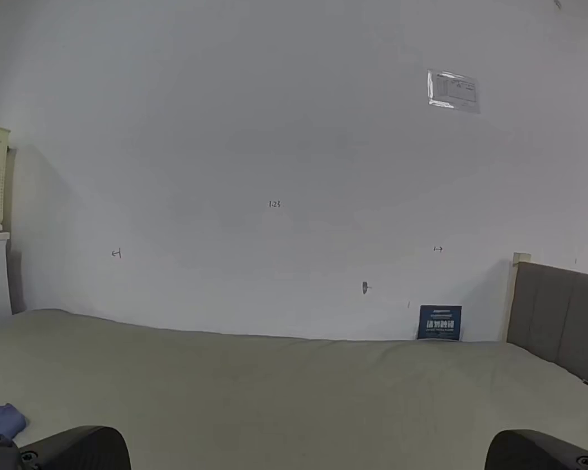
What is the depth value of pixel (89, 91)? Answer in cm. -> 115.2 cm
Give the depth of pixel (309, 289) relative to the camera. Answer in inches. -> 44.1 in
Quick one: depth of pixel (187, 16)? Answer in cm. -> 112.6 cm
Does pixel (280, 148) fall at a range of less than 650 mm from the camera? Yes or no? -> No
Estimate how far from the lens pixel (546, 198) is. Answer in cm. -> 107.2 cm
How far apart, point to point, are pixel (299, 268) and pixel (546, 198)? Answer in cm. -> 109.6 cm
